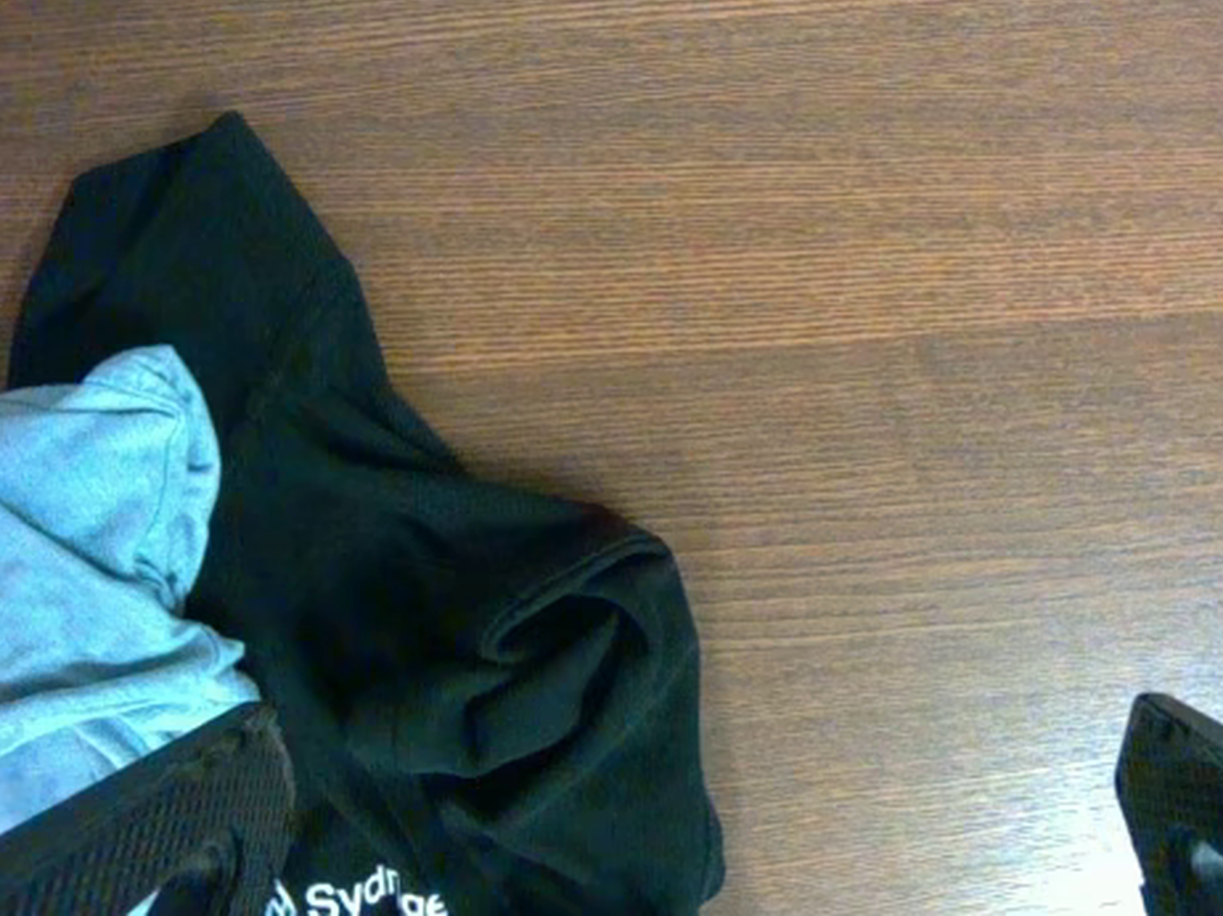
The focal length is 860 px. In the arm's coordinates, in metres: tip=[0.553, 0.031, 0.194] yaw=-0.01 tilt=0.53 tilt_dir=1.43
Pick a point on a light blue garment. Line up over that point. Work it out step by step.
Light blue garment: pixel (41, 673)
Where the gripper would land: (666, 589)
Offset right in the image ≈ -0.174 m
Offset up in the image ≈ -0.022 m
Image right, in the arm's axes = (cos(yaw), sin(yaw)) = (cos(-0.01), sin(-0.01)) = (1.000, -0.010)
Image up, in the arm's axes = (-sin(yaw), cos(yaw)) = (0.010, 1.000)
Move = offset right · image right + offset up · image up = -0.174 · (1.000, -0.010) + (-0.022) · (0.010, 1.000) = (-0.174, -0.020) m
Target = tip + move = (0.553, 0.031) + (-0.174, -0.020) = (0.379, 0.011) m
Length of the move = √((-0.174)² + (-0.020)²) = 0.175 m
Lined up to begin with (within 0.02 m)? 0.175 ≥ 0.02, so no
